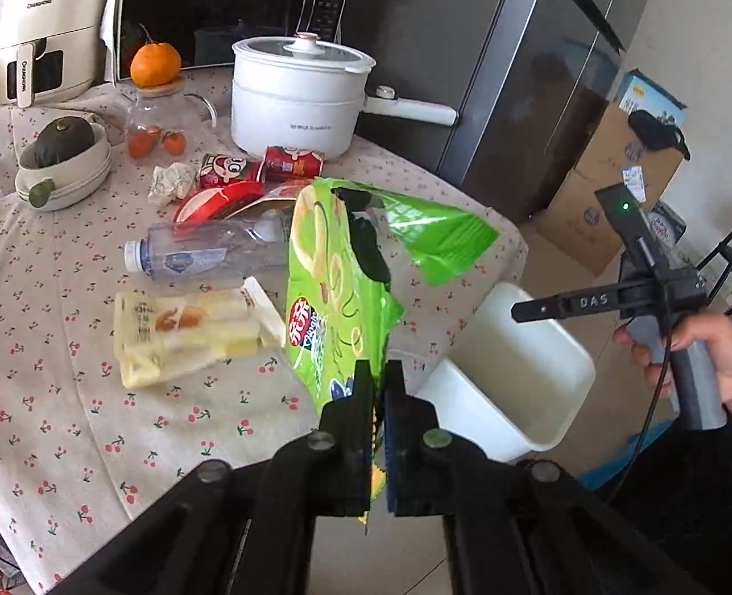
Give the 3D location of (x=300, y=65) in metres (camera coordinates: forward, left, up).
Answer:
(0.382, 0.089, 0.304)

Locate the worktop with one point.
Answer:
[52, 380]

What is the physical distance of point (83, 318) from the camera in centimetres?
25.9

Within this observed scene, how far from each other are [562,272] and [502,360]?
70.2 cm

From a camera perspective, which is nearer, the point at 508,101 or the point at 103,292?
the point at 103,292

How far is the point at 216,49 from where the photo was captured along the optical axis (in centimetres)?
46.6

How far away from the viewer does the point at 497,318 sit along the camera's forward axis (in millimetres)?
563

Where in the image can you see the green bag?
[336,289]

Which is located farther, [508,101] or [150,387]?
[508,101]

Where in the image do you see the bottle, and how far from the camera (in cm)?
(205, 255), 31.2 cm

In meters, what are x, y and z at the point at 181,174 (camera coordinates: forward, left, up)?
(0.386, 0.239, 0.155)

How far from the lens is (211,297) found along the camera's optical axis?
0.311 meters

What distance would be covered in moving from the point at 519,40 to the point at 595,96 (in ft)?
2.276

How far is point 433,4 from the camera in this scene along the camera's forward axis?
0.550 meters

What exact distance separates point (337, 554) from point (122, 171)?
674 millimetres

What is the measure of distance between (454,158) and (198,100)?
0.521 m

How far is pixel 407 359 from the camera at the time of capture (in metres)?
0.329

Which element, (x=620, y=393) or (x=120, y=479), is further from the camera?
(x=620, y=393)

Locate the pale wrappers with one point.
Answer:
(182,335)

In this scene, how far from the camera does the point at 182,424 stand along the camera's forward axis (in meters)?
0.231

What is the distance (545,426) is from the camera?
0.439m
